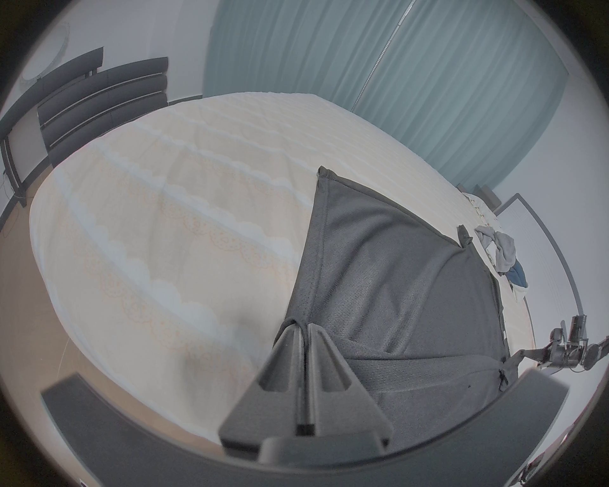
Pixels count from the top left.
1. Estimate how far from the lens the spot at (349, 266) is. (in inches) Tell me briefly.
The range from the camera to the spot at (349, 266) is 6.1 inches.
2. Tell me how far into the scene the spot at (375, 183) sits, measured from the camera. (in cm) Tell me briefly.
The spot at (375, 183) has a depth from the camera of 28.8 centimetres.
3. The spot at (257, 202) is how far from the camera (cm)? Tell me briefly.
The range from the camera to the spot at (257, 202) is 16.0 centimetres.
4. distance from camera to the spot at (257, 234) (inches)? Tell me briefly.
Seen from the camera, the spot at (257, 234) lies at a depth of 5.5 inches.
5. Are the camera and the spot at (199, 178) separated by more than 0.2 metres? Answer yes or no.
No.
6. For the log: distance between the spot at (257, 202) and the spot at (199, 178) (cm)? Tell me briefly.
A string stretched from the spot at (257, 202) to the spot at (199, 178) would measure 7.0 centimetres.
